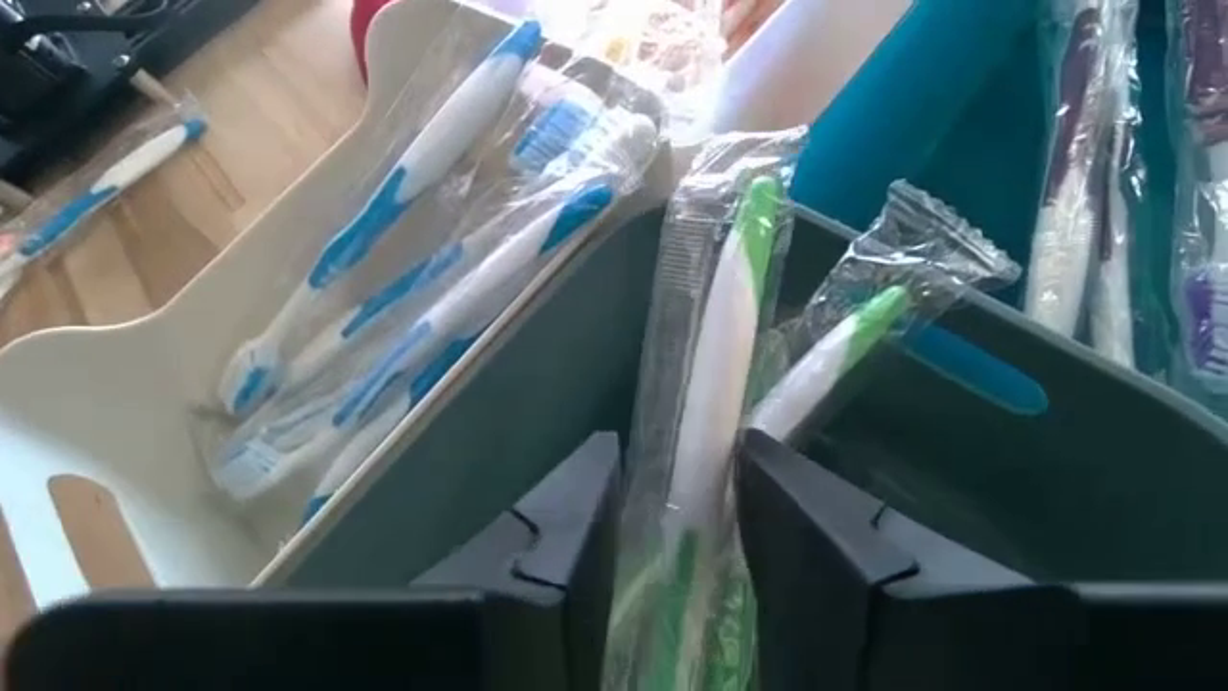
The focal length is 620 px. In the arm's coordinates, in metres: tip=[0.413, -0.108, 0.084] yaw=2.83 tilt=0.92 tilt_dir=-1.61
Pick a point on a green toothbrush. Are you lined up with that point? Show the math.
Green toothbrush: pixel (714, 365)
Spot straight below the gripper: (704, 472)
Error right in the picture ≈ 0.006 m
Error up in the picture ≈ 0.019 m
Picture right, in the arm's axes = (cos(yaw), sin(yaw)) = (cos(2.83), sin(2.83)) = (-0.952, 0.307)
Picture up, in the arm's axes = (-sin(yaw), cos(yaw)) = (-0.307, -0.952)
Move = error right × picture right + error up × picture up = 0.006 × (-0.952, 0.307) + 0.019 × (-0.307, -0.952) = (-0.012, -0.016) m
New position = tip + move = (0.413, -0.108) + (-0.012, -0.016) = (0.401, -0.124) m
Length of the move = √((-0.012)² + (-0.016)²) = 0.02000 m
Lined up (within 0.02 m)? 0.02000 ≥ 0.02, so no
